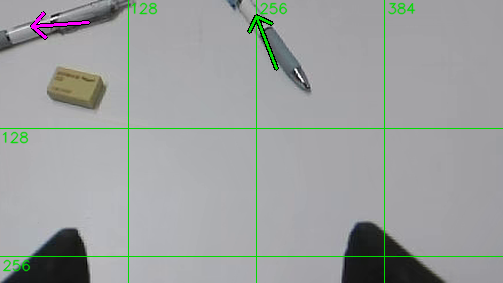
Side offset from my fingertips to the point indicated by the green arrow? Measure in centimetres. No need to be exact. 3 right
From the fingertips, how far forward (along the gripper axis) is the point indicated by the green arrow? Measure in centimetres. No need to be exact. 31
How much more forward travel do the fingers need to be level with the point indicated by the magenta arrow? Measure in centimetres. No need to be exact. 31
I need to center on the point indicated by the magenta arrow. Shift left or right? left
